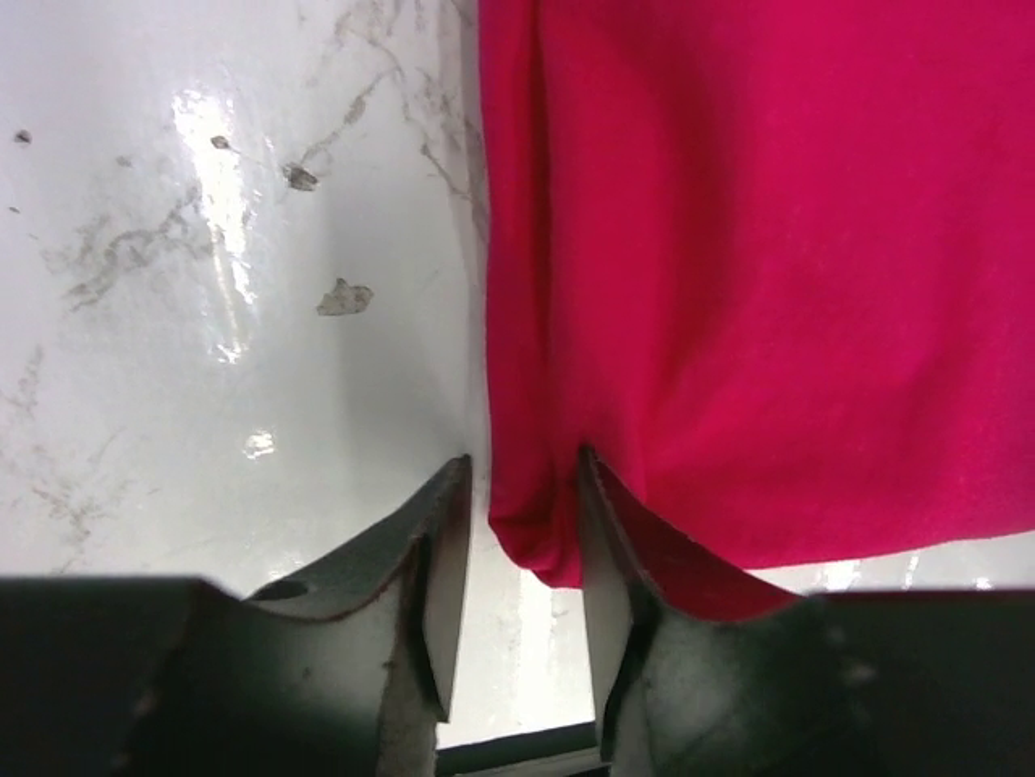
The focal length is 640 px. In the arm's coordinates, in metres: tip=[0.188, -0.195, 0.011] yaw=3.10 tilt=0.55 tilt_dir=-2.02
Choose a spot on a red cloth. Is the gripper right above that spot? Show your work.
Red cloth: at (764, 250)
Where the gripper would land: (518, 467)
Gap right in the picture ~ 0.057 m
Gap up in the picture ~ 0.049 m
Picture right, in the arm's axes = (cos(yaw), sin(yaw)) = (cos(3.10), sin(3.10)) = (-0.999, 0.042)
Picture up, in the arm's axes = (-sin(yaw), cos(yaw)) = (-0.042, -0.999)
Move = gap right * picture right + gap up * picture up = 0.057 * (-0.999, 0.042) + 0.049 * (-0.042, -0.999) = (-0.059, -0.047) m
New position = tip + move = (0.188, -0.195) + (-0.059, -0.047) = (0.129, -0.242) m
Distance to move = sqrt((-0.059)**2 + (-0.047)**2) = 0.075 m
Lined up (within 0.02 m)? 0.075 >= 0.02, so no
